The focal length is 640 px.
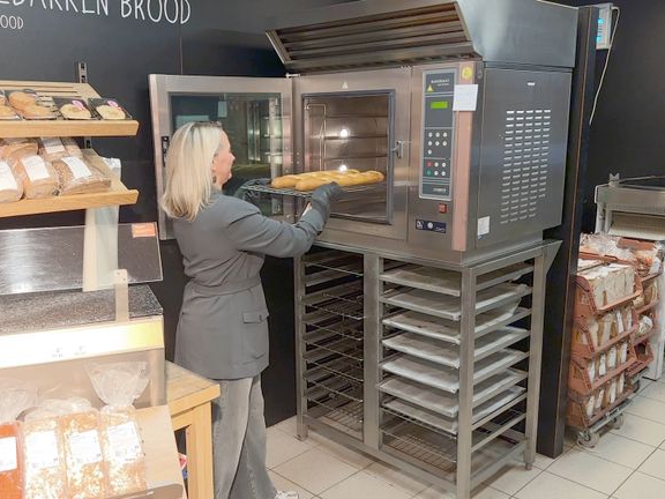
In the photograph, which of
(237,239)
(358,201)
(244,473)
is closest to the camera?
(237,239)

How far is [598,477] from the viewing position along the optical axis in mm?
3093

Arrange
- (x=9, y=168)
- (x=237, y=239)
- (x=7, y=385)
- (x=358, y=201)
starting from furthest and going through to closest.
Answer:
(x=358, y=201) > (x=237, y=239) > (x=9, y=168) > (x=7, y=385)

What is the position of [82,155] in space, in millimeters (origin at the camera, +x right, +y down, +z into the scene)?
(-818, -308, 2041)

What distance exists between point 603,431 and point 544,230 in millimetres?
1261

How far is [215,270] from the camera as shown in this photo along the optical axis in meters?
2.33

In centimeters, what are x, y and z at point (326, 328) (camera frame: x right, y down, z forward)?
(-3, 41, 328)

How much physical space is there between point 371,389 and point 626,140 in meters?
3.01

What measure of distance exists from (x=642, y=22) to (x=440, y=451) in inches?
132

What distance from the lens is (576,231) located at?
310cm

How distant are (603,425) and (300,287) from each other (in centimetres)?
176

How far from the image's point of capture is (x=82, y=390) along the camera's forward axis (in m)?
1.47

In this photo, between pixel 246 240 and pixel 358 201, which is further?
pixel 358 201

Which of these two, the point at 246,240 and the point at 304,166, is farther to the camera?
the point at 304,166

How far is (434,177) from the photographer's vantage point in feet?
8.25

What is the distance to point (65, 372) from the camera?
1.45m

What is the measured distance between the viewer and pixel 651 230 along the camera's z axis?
442 cm

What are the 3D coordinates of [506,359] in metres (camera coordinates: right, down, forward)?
(0.78, 0.50, 2.94)

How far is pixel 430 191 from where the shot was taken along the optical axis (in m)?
2.55

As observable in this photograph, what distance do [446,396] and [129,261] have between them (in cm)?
177

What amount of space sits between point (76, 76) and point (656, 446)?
3.29 m

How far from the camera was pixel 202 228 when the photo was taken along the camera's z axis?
2.25 metres

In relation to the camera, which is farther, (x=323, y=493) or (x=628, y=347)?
(x=628, y=347)
